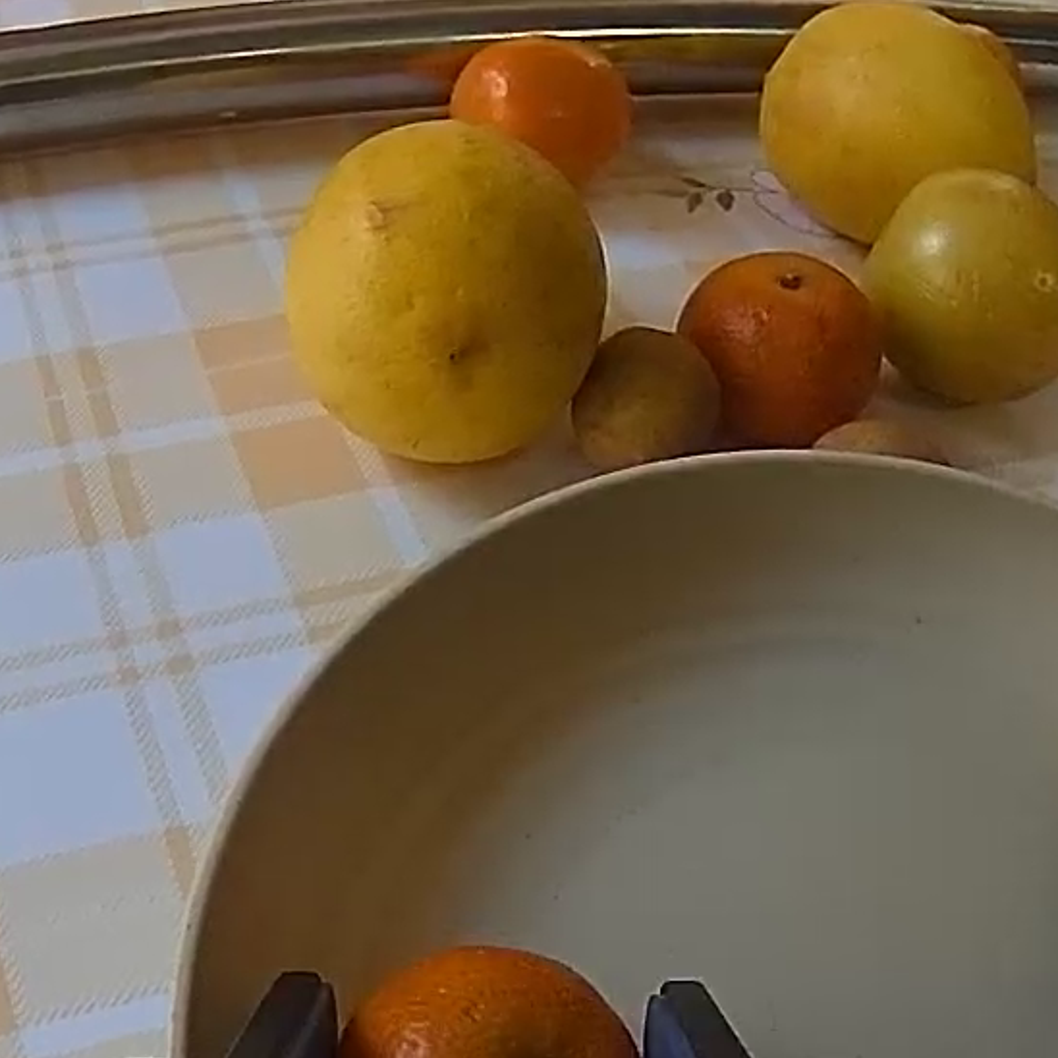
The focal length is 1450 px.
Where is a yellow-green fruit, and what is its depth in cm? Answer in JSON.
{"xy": [448, 265], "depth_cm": 21.2}
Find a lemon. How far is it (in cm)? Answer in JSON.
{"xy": [985, 290], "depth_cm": 25.3}
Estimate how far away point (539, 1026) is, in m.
0.144
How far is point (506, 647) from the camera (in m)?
0.204
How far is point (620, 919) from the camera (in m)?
0.195
